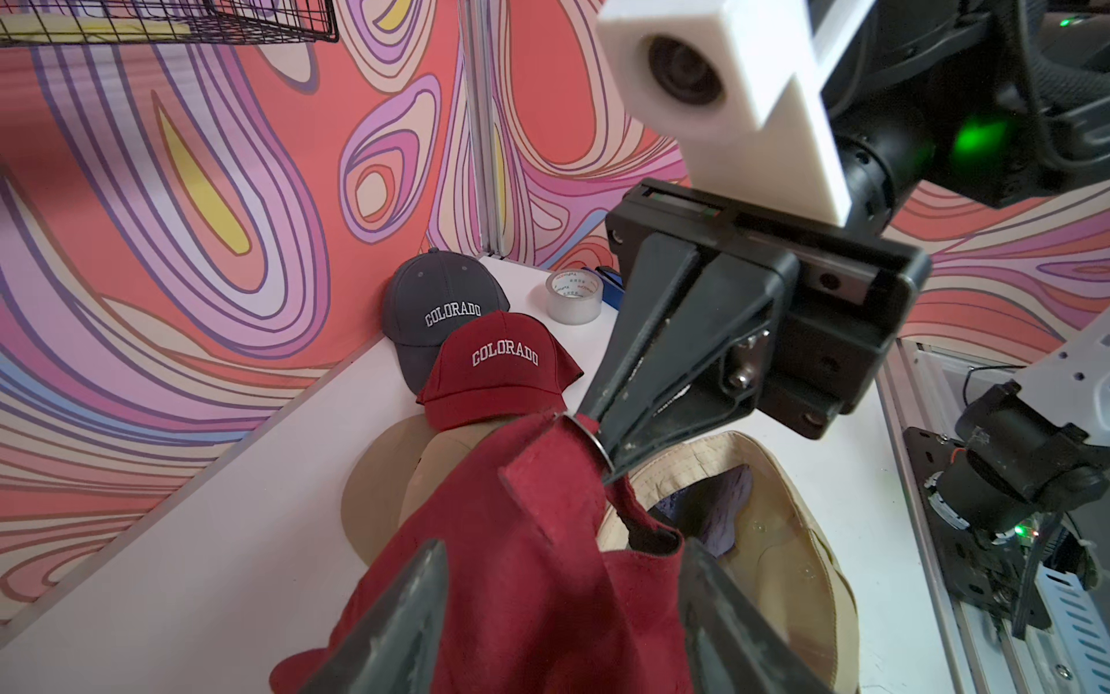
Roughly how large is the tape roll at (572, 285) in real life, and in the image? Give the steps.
Physical span ≈ 8.8 cm
Edges: (547, 297), (601, 297)
Span in pixels = 601 - 547 = 54 px
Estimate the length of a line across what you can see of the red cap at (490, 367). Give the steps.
Physical span ≈ 18.6 cm
Edges: (428, 378), (568, 354)
Span in pixels = sqrt((568 - 428)^2 + (378 - 354)^2) = 142 px
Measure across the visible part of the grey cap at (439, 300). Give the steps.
Physical span ≈ 17.0 cm
Edges: (394, 343), (481, 263)
Span in pixels = sqrt((481 - 394)^2 + (343 - 263)^2) = 118 px
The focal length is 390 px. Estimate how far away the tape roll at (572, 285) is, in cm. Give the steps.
Distance from the camera = focal length * physical span / span in pixels = 390 * 8.8 / 54 = 63.6 cm
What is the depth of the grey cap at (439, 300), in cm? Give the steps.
Distance from the camera = focal length * physical span / span in pixels = 390 * 17.0 / 118 = 56.2 cm
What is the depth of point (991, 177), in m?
0.16
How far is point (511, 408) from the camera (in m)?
0.40
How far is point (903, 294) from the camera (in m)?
0.11
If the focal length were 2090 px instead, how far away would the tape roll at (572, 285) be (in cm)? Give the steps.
Distance from the camera = focal length * physical span / span in pixels = 2090 * 8.8 / 54 = 340.6 cm
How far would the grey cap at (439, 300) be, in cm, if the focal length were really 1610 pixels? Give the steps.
Distance from the camera = focal length * physical span / span in pixels = 1610 * 17.0 / 118 = 231.9 cm
